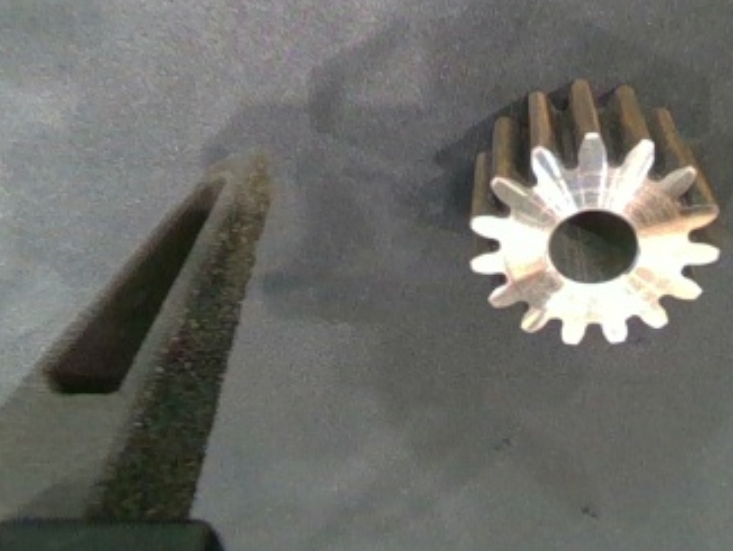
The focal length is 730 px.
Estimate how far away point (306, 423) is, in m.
0.184
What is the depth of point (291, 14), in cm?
13.3
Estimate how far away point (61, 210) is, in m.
0.157
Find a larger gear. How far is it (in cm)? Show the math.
Pixel: (592, 226)
Edge pixels: (473, 212), (718, 212)
Size in the image = 718 − 473 = 245 px
Actual size ≈ 4.0 cm
Depth = focal length × actual size / size in the image = 730 × 4.0 / 245 = 11.9 cm
